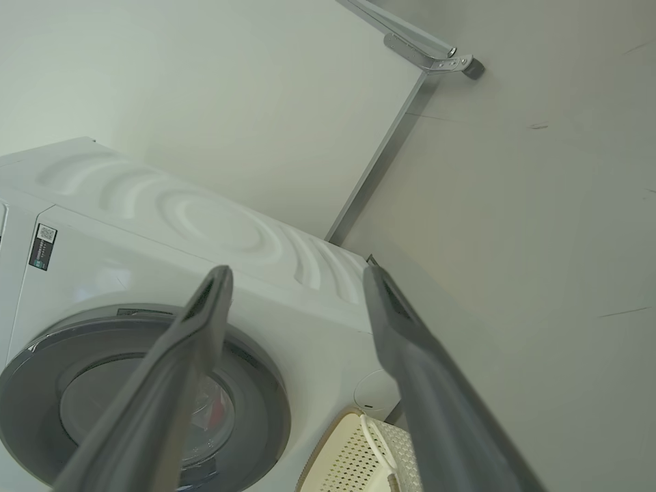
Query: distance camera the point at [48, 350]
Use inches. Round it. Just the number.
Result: 17
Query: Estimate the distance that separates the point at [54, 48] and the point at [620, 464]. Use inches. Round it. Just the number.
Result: 51
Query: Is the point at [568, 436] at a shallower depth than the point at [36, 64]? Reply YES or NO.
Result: YES.
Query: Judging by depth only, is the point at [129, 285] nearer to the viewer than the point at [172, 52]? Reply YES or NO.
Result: YES.
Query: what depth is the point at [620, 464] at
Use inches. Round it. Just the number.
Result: 15
